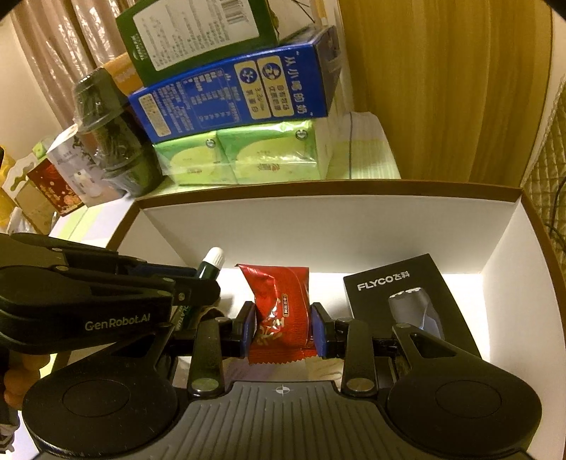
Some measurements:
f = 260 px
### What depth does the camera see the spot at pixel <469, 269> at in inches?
8.3 in

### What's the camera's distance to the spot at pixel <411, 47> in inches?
13.1 in

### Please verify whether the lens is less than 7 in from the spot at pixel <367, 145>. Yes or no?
no

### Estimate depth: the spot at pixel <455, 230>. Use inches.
7.0 in

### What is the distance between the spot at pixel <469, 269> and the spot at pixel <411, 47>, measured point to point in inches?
15.7 in

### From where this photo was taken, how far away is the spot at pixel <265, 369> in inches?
8.3 in

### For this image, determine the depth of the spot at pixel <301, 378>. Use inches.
8.1 in

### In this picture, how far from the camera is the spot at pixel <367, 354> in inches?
2.8 in

